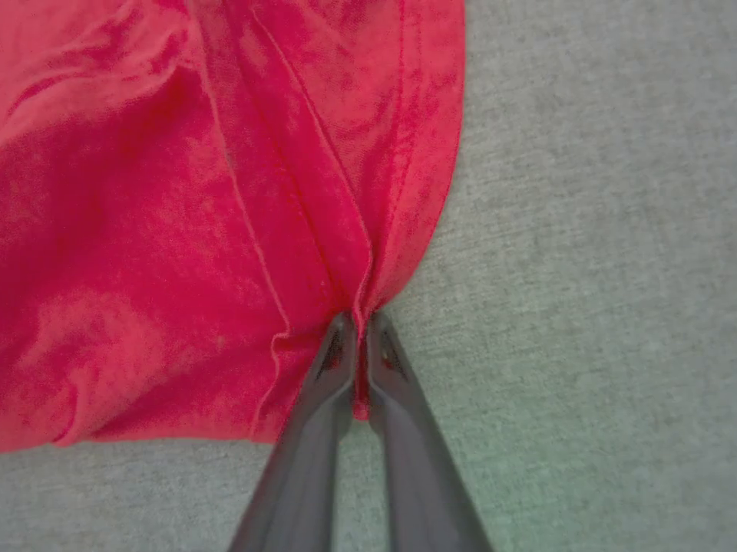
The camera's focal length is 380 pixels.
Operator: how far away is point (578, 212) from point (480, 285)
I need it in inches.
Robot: Approximately 1.2 inches.
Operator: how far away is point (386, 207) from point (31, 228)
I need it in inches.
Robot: Approximately 3.7 inches.
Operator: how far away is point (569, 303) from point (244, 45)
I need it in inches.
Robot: Approximately 4.3 inches.
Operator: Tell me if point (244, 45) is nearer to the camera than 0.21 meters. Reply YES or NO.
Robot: YES.
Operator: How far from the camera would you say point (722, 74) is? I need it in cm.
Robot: 10.1 centimeters, roughly.
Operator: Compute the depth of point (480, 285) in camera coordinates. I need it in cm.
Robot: Around 9.9 centimeters.
